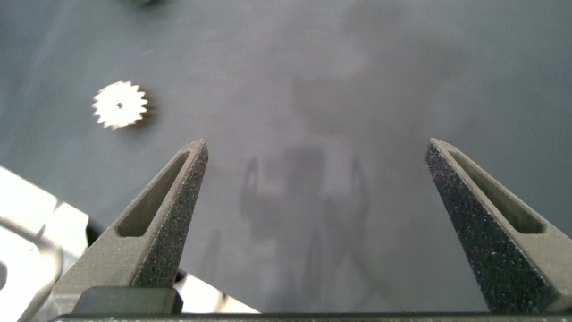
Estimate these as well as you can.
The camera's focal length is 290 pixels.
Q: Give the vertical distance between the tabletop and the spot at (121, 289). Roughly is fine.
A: 233 mm
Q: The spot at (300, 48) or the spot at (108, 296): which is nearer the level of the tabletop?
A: The spot at (300, 48)
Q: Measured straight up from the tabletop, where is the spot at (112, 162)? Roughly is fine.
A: 0 mm
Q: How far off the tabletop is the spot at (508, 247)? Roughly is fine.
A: 216 mm
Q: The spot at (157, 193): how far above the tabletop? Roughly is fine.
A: 200 mm
